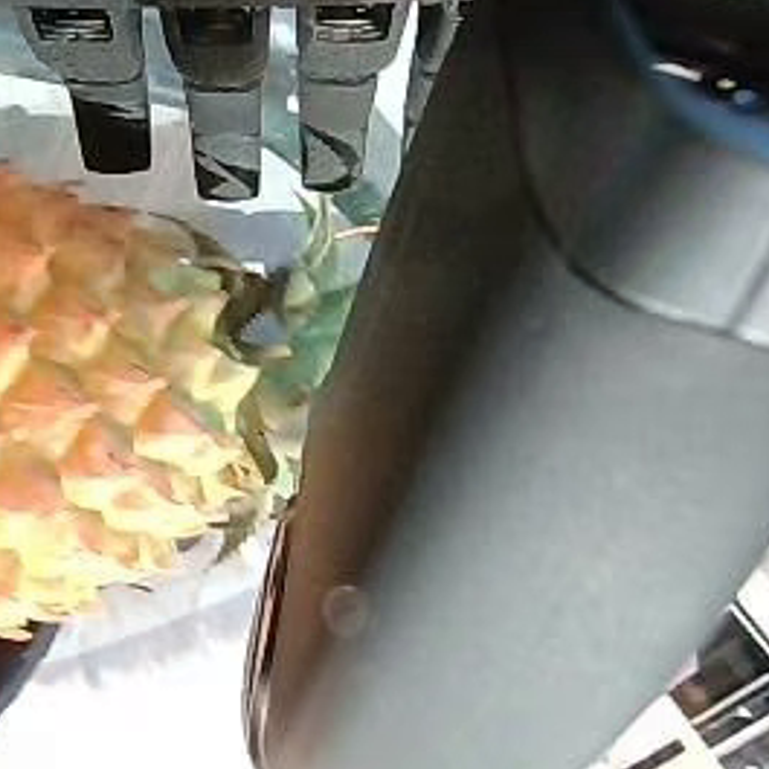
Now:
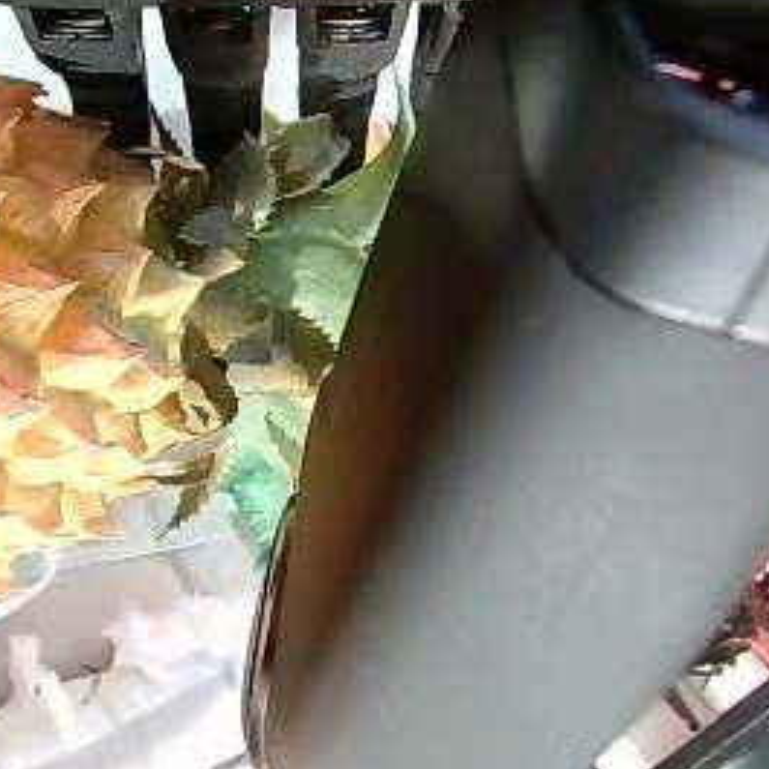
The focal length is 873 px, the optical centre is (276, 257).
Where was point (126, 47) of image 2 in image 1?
on the gripper
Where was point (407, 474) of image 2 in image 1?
on the gripper
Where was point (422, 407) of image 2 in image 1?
on the gripper
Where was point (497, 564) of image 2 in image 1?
on the gripper
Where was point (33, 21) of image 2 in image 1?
on the gripper
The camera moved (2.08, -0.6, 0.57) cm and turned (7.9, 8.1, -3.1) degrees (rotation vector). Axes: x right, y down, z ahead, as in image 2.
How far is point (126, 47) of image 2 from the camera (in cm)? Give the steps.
Match in image 1: it moves with the camera, so can't triangulate
Depth by eye: about 10.9 cm
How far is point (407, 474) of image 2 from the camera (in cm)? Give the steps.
Match in image 1: it moves with the camera, so can't triangulate
Depth by eye: about 6.5 cm
